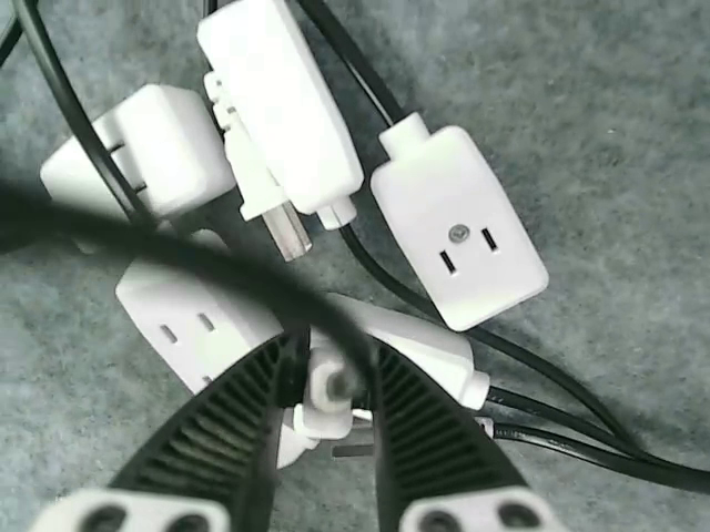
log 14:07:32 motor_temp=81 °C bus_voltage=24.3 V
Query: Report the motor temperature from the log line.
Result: 81 °C
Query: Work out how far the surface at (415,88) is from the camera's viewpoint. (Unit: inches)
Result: roughly 5.3 inches
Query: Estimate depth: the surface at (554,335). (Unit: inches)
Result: roughly 6.0 inches
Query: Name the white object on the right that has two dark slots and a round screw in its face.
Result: An electrical outlet
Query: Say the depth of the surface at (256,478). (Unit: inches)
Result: roughly 3.4 inches
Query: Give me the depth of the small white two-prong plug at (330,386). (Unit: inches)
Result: roughly 4.7 inches
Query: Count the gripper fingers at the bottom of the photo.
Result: Two
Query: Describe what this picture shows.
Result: A black gripper reaches into a cluster of white plugs and power outlets with black cords, lying on a grey surface.
